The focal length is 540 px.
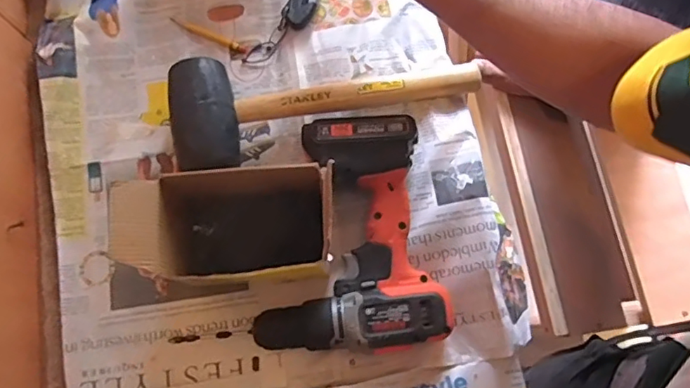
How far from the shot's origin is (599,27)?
39.3 centimetres

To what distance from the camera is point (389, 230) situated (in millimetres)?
523

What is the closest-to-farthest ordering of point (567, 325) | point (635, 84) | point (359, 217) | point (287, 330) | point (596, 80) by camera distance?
1. point (635, 84)
2. point (596, 80)
3. point (287, 330)
4. point (359, 217)
5. point (567, 325)

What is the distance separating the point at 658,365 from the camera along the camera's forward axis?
40.8 cm

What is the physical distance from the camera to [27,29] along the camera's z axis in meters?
0.637

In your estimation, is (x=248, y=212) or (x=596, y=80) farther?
(x=248, y=212)

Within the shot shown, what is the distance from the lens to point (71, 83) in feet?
1.980

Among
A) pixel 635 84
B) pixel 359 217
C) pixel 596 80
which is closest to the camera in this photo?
pixel 635 84

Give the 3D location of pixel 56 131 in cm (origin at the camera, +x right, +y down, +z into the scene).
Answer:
(-31.5, -6.8, 59.0)

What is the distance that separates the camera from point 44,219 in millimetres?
577

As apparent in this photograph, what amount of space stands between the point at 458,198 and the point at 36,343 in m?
0.445

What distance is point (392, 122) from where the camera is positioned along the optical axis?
522 mm

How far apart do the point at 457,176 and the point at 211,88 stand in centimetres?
26.9

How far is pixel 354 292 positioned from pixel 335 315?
29 mm

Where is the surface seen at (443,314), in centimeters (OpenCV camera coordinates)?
(9.1, 11.2, 50.1)

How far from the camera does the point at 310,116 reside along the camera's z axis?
0.587 m

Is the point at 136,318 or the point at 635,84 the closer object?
the point at 635,84

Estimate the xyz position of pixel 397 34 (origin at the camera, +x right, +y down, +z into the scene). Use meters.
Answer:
(0.061, -0.186, 0.628)

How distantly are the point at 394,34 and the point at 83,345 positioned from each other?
472 mm

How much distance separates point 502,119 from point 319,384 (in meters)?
0.480

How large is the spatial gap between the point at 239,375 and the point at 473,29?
39.0 cm

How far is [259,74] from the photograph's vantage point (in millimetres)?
615

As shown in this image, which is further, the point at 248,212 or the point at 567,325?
the point at 567,325
